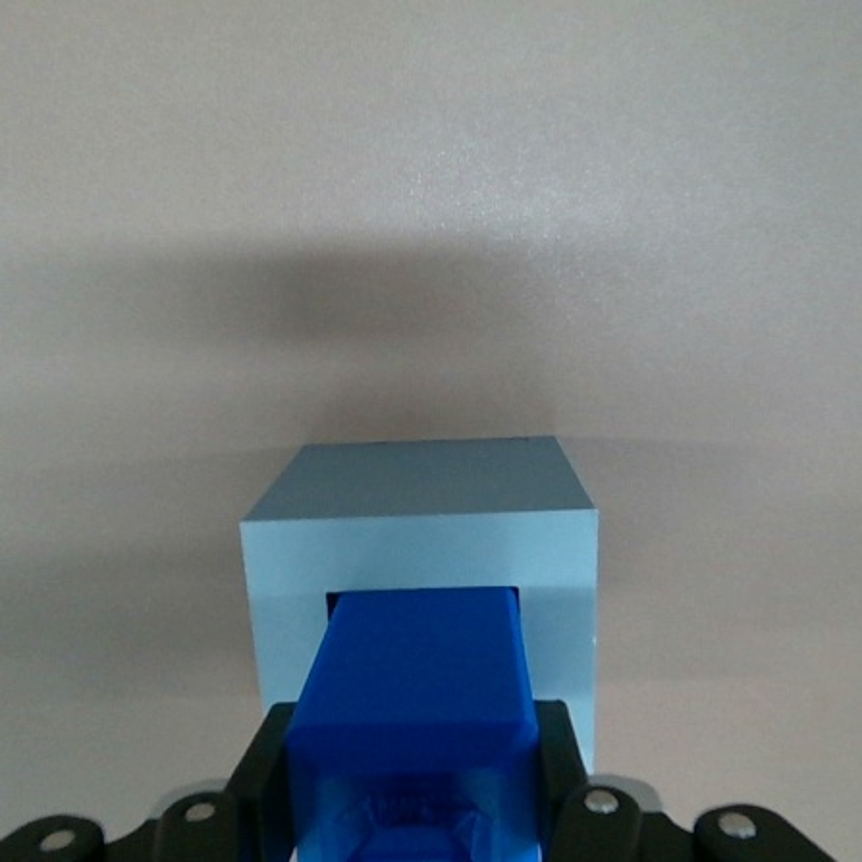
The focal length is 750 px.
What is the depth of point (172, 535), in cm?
26.1
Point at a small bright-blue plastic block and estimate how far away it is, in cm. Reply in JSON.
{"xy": [413, 737], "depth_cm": 12.1}
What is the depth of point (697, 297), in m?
0.243
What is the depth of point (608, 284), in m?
0.241
